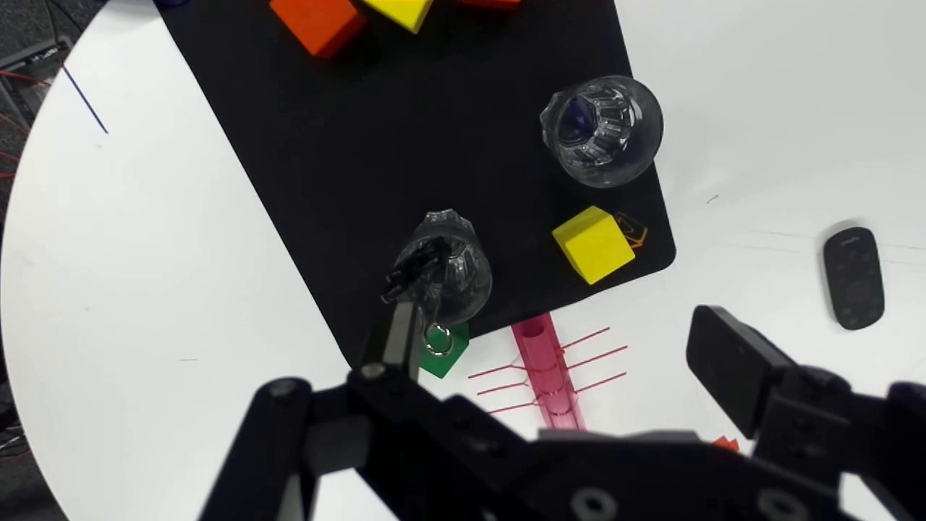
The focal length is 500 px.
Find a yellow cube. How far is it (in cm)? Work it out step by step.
Location: (589, 237)
Edges: (576, 216), (611, 271)
Apparent size = sqrt((611 - 576)^2 + (271 - 216)^2) = 65 px
Physical size: about 6.3 cm
Depth = focal length * physical size / apparent size = 500 * 6.3 / 65 = 48.5 cm
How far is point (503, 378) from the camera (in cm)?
56.1
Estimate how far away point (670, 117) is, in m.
0.47
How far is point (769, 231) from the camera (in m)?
0.51
